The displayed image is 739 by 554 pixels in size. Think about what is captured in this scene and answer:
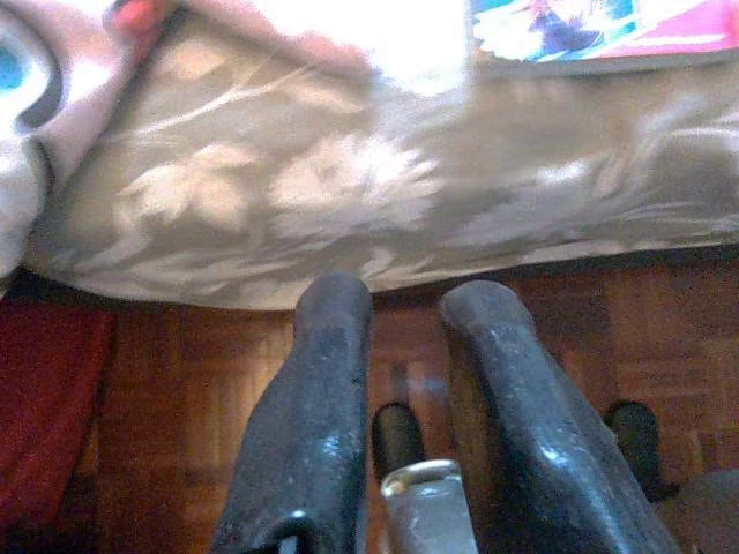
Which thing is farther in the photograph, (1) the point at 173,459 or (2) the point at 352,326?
(1) the point at 173,459

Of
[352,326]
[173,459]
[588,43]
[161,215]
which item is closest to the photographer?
[352,326]

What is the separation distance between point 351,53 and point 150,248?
0.679ft

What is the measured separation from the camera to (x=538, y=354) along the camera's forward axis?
72 millimetres

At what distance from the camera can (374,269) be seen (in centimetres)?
44.0

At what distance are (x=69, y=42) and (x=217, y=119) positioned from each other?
80 millimetres

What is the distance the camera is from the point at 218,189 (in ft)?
0.944

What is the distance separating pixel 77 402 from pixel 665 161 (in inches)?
29.56

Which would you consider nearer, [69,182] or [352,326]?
[352,326]

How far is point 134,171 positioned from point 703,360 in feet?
2.535

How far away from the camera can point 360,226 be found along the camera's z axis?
13.00 inches

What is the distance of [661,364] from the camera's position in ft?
2.242

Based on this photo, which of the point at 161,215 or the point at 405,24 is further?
the point at 161,215

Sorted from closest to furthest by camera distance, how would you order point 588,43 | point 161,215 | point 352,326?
point 352,326 → point 588,43 → point 161,215

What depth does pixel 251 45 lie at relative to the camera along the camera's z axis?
0.251 m

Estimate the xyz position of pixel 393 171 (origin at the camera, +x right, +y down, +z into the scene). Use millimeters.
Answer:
(12, -65, 284)

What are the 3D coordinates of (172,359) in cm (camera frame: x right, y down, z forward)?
(-29.2, 11.9, 67.7)

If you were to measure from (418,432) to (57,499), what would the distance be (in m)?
0.524

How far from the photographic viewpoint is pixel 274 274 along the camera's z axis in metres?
0.417

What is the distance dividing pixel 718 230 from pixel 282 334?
52.8cm

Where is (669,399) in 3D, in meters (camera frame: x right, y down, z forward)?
(0.434, 0.179, 0.677)

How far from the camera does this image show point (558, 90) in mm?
259

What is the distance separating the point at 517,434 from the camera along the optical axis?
0.060 metres
